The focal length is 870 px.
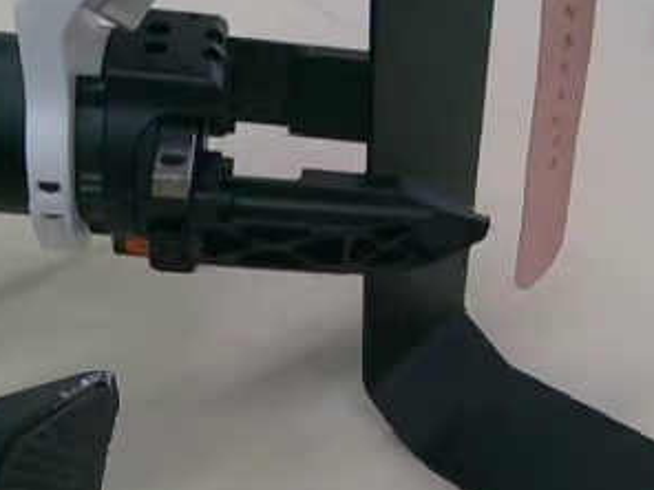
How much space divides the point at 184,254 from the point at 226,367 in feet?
0.277

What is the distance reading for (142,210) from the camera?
22.4 centimetres

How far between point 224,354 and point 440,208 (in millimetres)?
111

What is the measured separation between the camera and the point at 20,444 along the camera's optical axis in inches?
2.89

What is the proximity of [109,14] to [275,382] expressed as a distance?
139mm

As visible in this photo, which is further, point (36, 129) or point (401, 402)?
point (401, 402)

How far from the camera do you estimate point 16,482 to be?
0.234ft

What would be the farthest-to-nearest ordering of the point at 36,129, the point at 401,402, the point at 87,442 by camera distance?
the point at 401,402 → the point at 36,129 → the point at 87,442

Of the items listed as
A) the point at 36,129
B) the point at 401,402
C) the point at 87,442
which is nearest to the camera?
the point at 87,442

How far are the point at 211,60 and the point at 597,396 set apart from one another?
0.542 ft

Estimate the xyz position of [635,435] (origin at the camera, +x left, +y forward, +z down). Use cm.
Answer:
(-9.7, 27.1, 6.0)

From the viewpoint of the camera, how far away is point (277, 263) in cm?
23.5

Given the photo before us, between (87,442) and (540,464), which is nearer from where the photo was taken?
(87,442)

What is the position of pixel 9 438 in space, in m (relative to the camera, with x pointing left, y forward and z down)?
(0.027, 0.073, 0.016)

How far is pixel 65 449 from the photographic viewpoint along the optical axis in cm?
8.3

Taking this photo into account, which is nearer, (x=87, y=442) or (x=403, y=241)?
(x=87, y=442)

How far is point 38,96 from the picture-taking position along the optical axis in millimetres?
216

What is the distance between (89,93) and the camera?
22.3 cm

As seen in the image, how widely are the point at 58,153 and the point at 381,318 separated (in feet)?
0.355

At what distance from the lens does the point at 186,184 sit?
0.217 m

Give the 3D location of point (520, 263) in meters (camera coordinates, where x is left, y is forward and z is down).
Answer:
(-0.048, 0.218, 0.005)

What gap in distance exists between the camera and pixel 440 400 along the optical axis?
283 millimetres

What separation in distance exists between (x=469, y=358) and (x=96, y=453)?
217 mm
